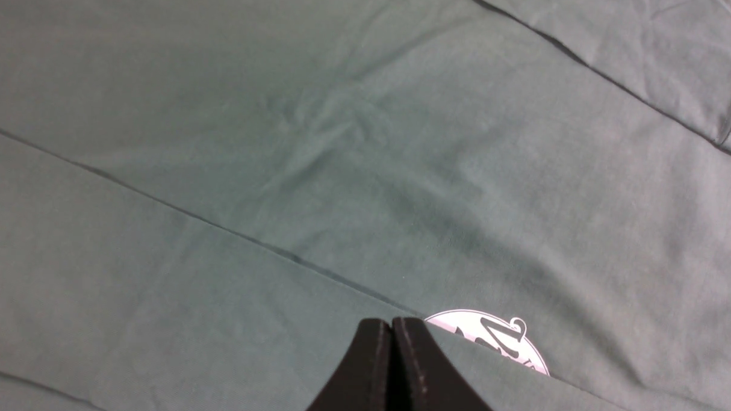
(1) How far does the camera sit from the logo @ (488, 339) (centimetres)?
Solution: Roughly 27.7 centimetres from the viewpoint.
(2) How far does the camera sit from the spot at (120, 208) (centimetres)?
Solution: Roughly 30.2 centimetres from the viewpoint.
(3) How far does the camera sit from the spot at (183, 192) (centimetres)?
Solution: Roughly 30.5 centimetres from the viewpoint.
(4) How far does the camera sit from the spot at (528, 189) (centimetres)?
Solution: Roughly 31.0 centimetres from the viewpoint.
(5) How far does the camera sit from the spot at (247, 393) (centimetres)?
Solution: Roughly 26.8 centimetres from the viewpoint.
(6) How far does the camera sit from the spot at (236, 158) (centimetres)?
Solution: Roughly 31.2 centimetres from the viewpoint.
